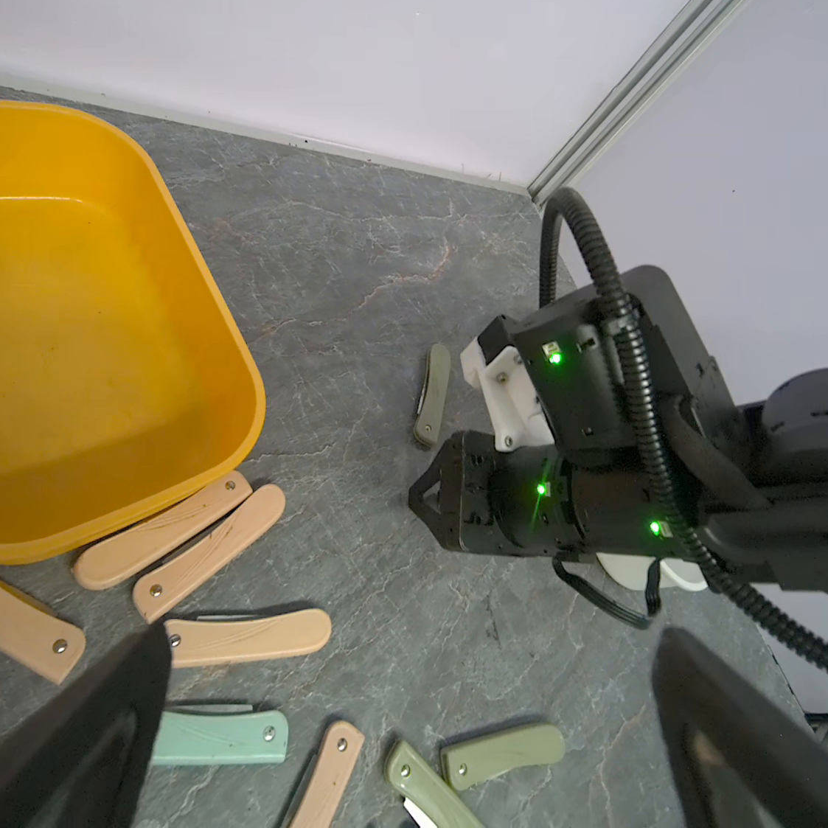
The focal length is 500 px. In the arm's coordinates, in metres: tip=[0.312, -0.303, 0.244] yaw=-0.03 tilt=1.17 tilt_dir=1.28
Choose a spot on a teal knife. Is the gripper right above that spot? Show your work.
Teal knife: at (219, 736)
Spot straight below the gripper: (170, 728)
Offset right in the picture ≈ 0.023 m
Offset up in the picture ≈ -0.003 m
Picture right, in the arm's axes = (cos(yaw), sin(yaw)) = (cos(-0.03), sin(-0.03)) = (1.000, -0.030)
Picture up, in the arm's axes = (-sin(yaw), cos(yaw)) = (0.030, 1.000)
Move = offset right · picture right + offset up · picture up = 0.023 · (1.000, -0.030) + (-0.003) · (0.030, 1.000) = (0.023, -0.004) m
Goal = tip + move = (0.312, -0.303) + (0.023, -0.004) = (0.335, -0.307) m
Length of the move = √(0.023² + (-0.004)²) = 0.023 m
Lined up (within 0.02 m)? 0.023 ≥ 0.02, so no
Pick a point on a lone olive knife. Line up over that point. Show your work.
Lone olive knife: at (433, 395)
Spot straight below the gripper: (170, 728)
Offset right in the picture ≈ 0.164 m
Offset up in the picture ≈ 0.238 m
Picture right, in the arm's axes = (cos(yaw), sin(yaw)) = (cos(-0.03), sin(-0.03)) = (1.000, -0.030)
Picture up, in the arm's axes = (-sin(yaw), cos(yaw)) = (0.030, 1.000)
Move = offset right · picture right + offset up · picture up = 0.164 · (1.000, -0.030) + 0.238 · (0.030, 1.000) = (0.171, 0.233) m
Goal = tip + move = (0.312, -0.303) + (0.171, 0.233) = (0.483, -0.070) m
Length of the move = √(0.171² + 0.233²) = 0.289 m
Lined up to begin with (within 0.02 m)? 0.289 ≥ 0.02, so no
